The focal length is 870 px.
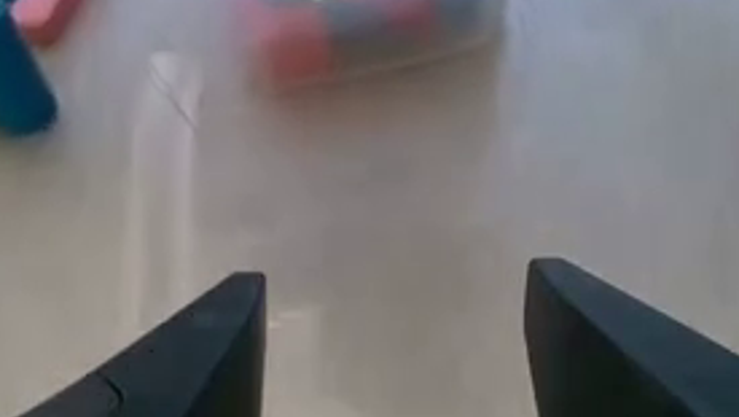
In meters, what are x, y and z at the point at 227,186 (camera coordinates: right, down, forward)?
(-0.060, -0.009, 0.358)

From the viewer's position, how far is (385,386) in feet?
0.976

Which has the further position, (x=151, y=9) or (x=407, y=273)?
(x=151, y=9)

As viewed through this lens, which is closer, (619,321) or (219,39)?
(619,321)

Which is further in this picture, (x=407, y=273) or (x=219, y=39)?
(x=219, y=39)

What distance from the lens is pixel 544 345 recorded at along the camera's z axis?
100 millimetres

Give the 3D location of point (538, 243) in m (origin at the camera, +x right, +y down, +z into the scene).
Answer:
(0.061, 0.012, 0.328)

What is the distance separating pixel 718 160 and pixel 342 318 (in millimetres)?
156

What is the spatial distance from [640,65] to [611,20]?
31mm

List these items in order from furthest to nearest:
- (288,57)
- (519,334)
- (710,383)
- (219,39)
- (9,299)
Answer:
(219,39) > (288,57) > (9,299) > (519,334) > (710,383)

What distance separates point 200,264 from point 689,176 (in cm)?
18.9

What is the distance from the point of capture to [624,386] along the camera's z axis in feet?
0.266

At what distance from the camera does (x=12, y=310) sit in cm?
32.9

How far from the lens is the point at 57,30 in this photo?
42.8cm

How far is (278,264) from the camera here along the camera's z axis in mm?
332

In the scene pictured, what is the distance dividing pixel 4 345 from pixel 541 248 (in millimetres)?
203

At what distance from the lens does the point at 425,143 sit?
1.190 feet

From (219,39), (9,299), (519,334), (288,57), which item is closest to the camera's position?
(519,334)

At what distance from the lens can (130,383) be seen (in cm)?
7.0

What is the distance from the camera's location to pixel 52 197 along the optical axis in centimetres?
36.3

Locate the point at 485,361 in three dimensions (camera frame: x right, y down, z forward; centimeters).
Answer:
(3.8, 5.1, 30.0)

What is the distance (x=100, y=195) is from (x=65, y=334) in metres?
0.067

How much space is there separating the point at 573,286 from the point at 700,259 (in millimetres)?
238
